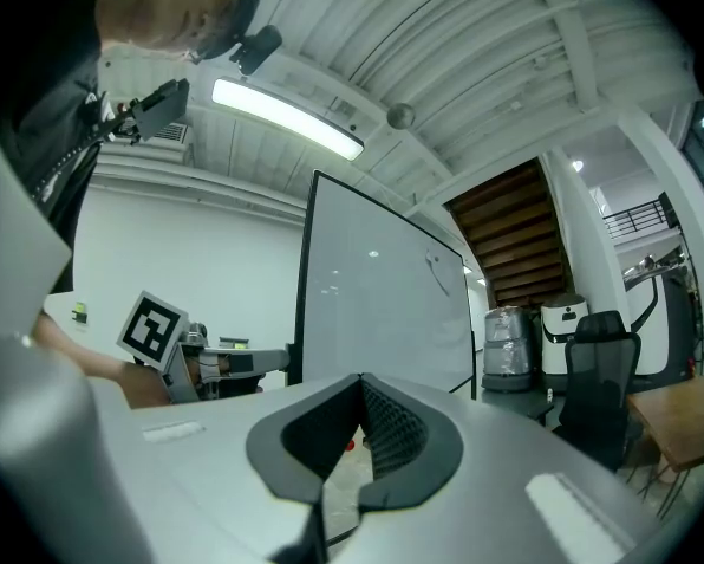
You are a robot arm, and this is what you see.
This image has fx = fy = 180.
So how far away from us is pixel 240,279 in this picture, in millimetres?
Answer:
1811 mm
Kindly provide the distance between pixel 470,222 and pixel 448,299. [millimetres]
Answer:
1715 mm
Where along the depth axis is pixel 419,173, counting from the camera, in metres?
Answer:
1.80 m
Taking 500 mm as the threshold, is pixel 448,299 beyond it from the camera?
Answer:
yep
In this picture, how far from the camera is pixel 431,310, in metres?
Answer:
0.80 m
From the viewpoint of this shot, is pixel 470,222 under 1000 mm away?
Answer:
nope
